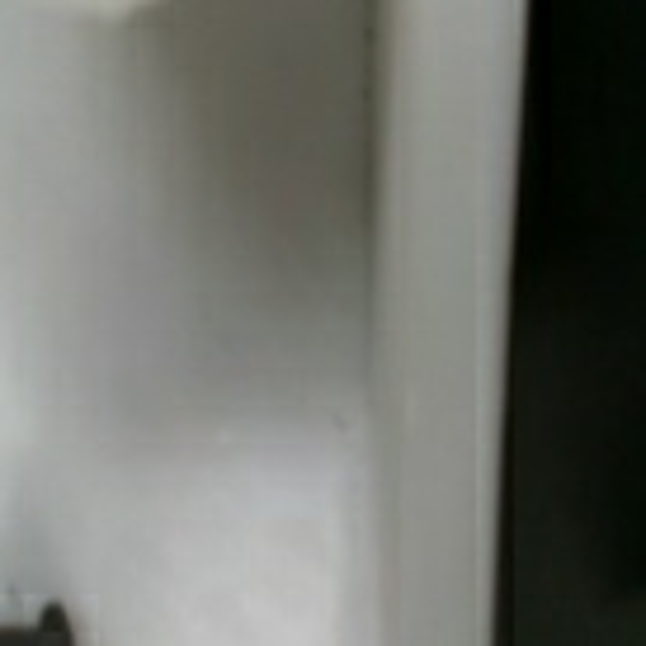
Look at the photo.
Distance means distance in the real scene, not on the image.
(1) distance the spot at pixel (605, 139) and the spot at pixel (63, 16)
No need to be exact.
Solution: around 2 inches
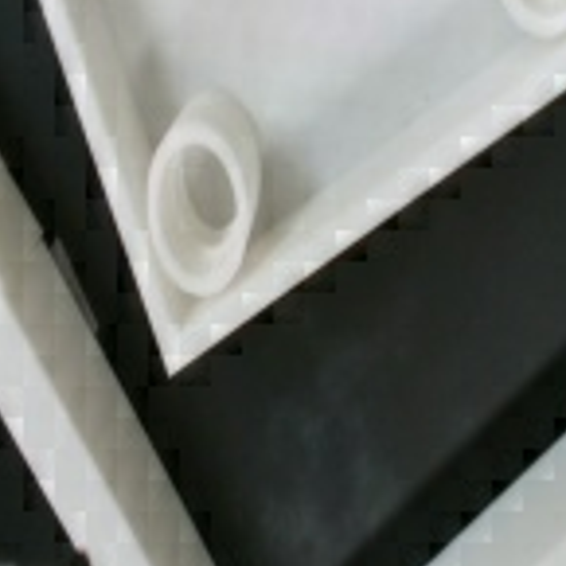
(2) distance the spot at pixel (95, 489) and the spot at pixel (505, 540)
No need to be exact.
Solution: around 6 inches
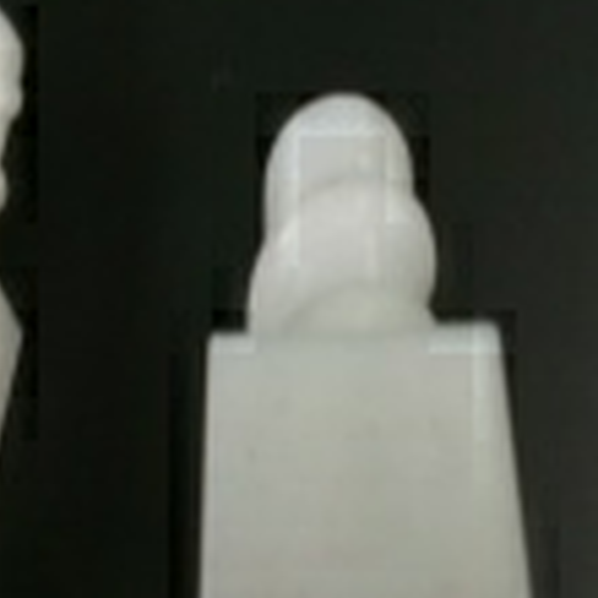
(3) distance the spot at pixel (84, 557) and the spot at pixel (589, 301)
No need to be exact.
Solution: around 4 inches
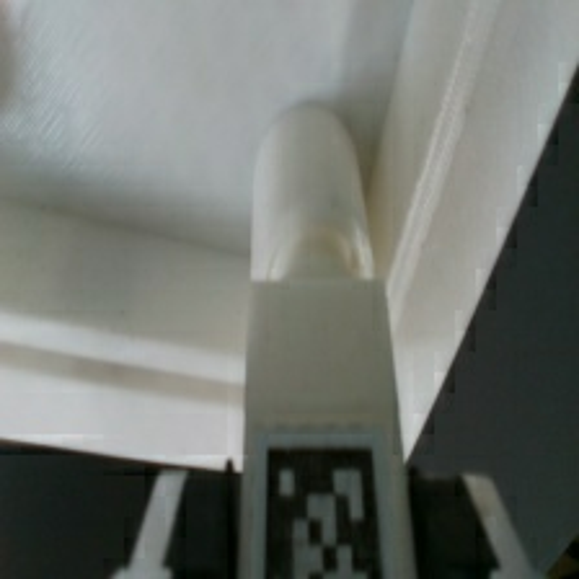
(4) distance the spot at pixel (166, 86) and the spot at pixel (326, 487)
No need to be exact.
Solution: around 3 inches
